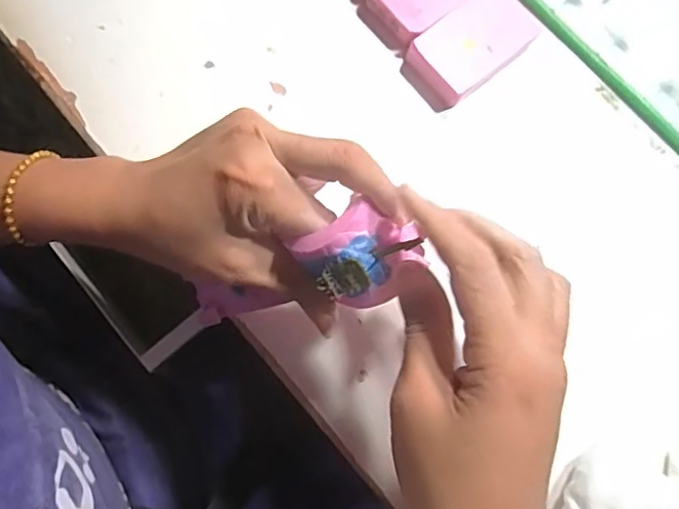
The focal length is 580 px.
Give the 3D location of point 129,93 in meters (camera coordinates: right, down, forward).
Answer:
(-0.125, -0.096, 0.331)

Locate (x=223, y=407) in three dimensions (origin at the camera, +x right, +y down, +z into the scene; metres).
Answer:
(-0.088, 0.115, 0.436)

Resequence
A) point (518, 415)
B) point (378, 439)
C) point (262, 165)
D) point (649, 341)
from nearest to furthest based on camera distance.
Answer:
point (518, 415), point (262, 165), point (378, 439), point (649, 341)

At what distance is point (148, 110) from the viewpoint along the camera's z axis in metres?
0.330

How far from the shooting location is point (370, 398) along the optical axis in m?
0.319

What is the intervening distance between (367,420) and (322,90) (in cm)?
19.2

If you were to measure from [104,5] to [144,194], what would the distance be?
0.162 metres

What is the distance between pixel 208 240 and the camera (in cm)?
25.0

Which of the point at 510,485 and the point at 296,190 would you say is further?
the point at 296,190

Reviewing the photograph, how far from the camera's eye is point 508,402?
210 mm

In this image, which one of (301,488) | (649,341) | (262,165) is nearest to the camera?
(262,165)

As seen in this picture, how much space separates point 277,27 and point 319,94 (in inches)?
1.99

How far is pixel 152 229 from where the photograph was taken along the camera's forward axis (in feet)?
0.831

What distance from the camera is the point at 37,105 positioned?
43.2 cm

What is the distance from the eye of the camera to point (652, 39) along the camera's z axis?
36.7cm

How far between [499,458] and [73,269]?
276 millimetres

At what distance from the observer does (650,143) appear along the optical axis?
14.50 inches

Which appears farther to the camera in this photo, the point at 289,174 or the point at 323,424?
the point at 323,424

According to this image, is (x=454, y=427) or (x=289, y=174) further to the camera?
(x=289, y=174)

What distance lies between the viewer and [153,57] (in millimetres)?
338

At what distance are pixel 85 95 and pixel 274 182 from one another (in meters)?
0.164

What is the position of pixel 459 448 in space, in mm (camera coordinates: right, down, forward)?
(41, 69, 215)

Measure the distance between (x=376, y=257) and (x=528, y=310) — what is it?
6.4 centimetres
